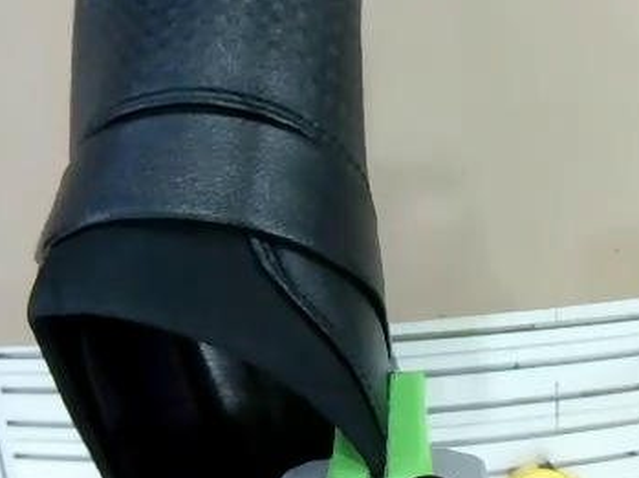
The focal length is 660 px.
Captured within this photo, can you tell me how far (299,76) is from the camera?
13.0 cm

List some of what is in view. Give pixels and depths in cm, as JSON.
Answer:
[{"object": "glossy black leather slip-on loafer", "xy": [216, 108], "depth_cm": 12.2}]

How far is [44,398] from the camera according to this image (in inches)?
20.62

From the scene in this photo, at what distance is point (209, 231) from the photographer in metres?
0.113

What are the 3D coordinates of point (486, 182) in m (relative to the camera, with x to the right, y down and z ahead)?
(0.092, -0.031, 0.361)

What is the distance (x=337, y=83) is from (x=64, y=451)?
19.55 inches

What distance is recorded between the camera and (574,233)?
36.1 centimetres

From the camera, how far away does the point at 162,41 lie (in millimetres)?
128

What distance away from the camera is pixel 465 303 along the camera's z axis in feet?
1.202

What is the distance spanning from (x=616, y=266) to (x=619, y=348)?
0.172 meters

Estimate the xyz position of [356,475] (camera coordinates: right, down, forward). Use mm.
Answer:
(6, 43, 116)

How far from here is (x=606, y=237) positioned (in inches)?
14.17

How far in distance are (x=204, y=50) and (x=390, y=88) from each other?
0.804ft

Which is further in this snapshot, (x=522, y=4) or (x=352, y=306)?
(x=522, y=4)

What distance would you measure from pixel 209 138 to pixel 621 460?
1.703 feet

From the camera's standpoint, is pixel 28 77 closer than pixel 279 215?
No

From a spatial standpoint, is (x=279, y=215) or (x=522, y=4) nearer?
(x=279, y=215)

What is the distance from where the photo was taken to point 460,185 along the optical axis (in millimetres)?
361
